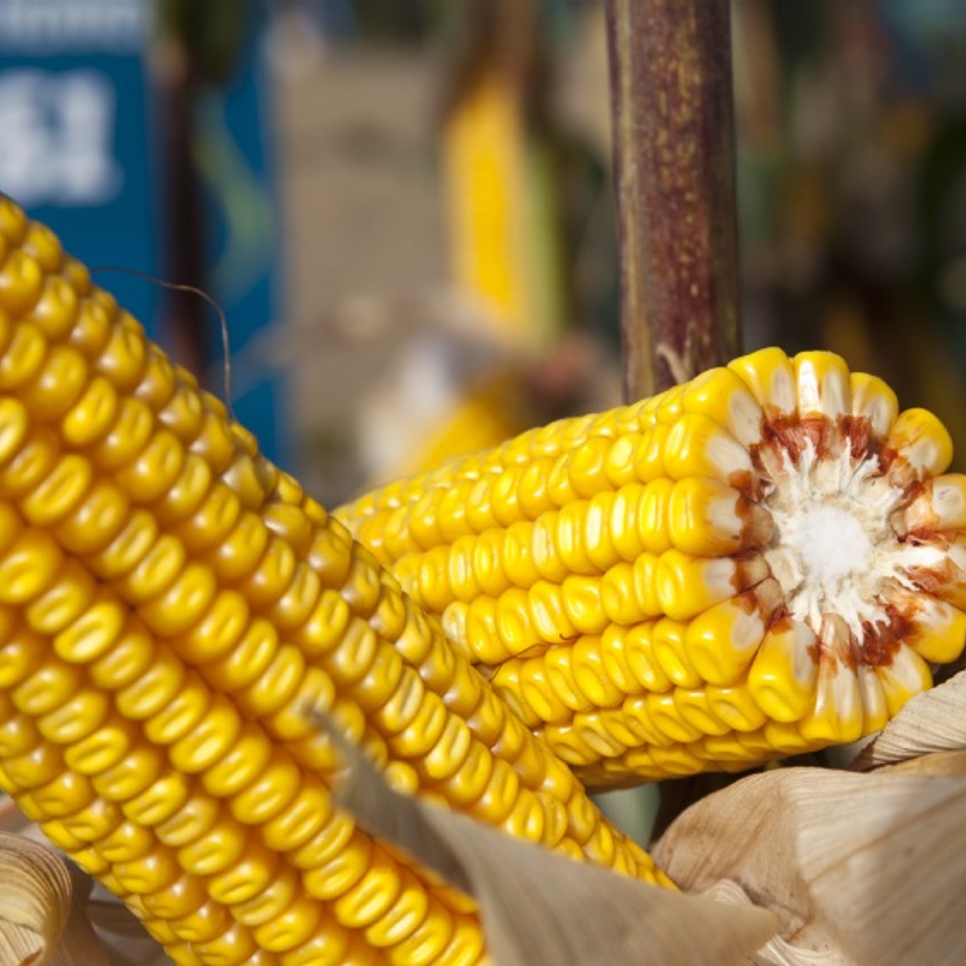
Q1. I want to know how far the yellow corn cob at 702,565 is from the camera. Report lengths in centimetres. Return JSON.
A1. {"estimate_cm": 26.0}

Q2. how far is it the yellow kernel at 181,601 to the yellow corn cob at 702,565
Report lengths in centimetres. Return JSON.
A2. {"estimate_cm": 6.2}

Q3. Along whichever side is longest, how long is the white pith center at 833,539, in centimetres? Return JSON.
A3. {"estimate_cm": 2.3}

